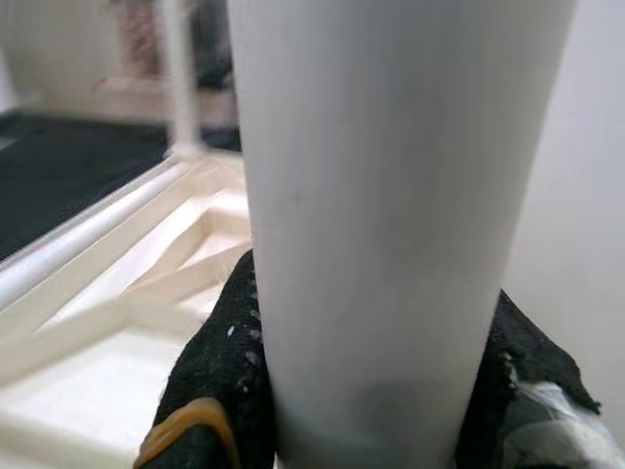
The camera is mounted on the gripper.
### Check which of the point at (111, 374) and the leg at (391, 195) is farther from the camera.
The point at (111, 374).

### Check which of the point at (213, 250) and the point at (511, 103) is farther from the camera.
The point at (213, 250).

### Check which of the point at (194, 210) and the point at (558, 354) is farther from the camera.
The point at (194, 210).

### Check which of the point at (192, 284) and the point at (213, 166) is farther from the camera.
The point at (213, 166).

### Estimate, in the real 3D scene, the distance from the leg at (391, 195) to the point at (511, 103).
Approx. 18 mm.

